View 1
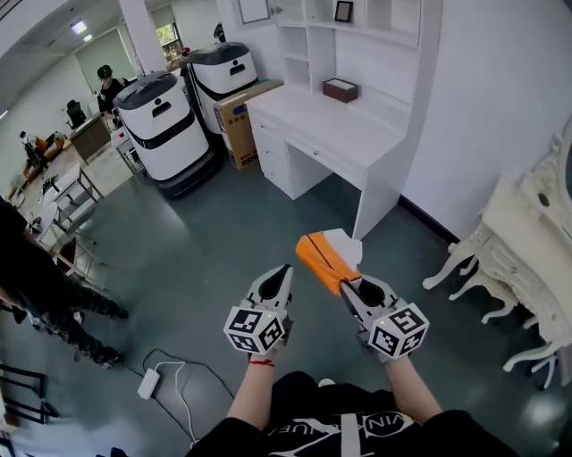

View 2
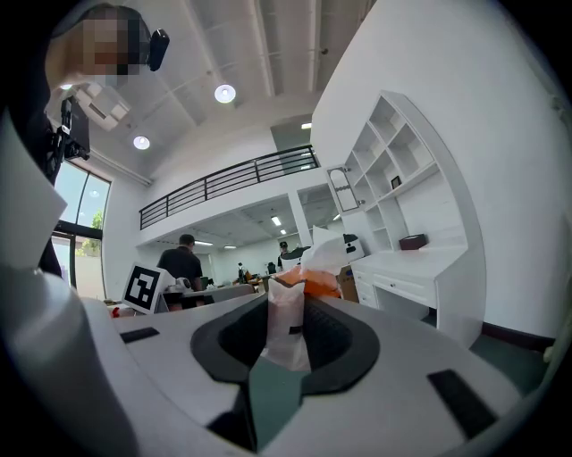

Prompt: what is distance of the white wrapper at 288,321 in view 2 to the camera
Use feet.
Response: 0.3

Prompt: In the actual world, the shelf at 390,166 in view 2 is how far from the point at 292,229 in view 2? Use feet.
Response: 18.3

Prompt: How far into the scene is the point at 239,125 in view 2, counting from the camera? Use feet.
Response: 11.5

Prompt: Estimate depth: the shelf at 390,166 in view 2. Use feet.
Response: 3.5

